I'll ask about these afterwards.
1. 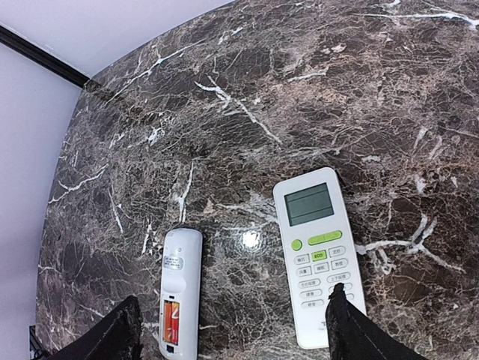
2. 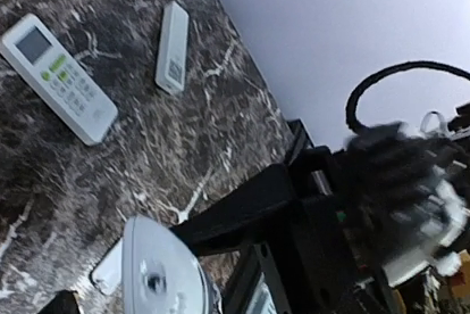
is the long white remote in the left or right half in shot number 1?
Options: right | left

right

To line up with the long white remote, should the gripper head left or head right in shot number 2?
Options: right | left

left

